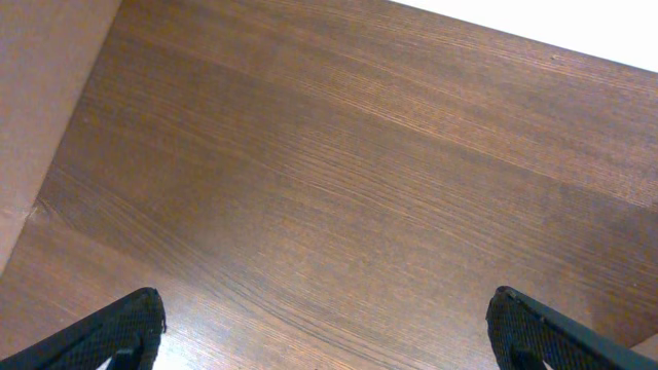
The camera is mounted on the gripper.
In camera coordinates, the surface at (360,260) has a depth of 39.0 centimeters.
The surface at (90,116) has a depth from the camera of 46.1 centimeters.
The surface at (58,95) appears at a camera distance of 44.3 centimeters.
